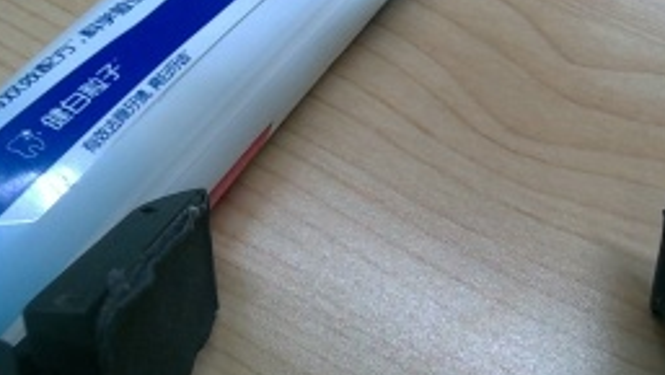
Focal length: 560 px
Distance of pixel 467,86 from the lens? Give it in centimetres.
I'd estimate 12.5 centimetres.
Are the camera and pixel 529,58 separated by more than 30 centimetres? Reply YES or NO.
NO
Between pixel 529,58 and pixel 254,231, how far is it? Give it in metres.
About 0.074 metres, straight-line.
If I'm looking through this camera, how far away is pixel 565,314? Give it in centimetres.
Roughly 9.9 centimetres from the viewpoint.
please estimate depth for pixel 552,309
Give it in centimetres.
Pixel 552,309 sits about 10.0 centimetres away.
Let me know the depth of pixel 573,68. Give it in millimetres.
125 millimetres, roughly.
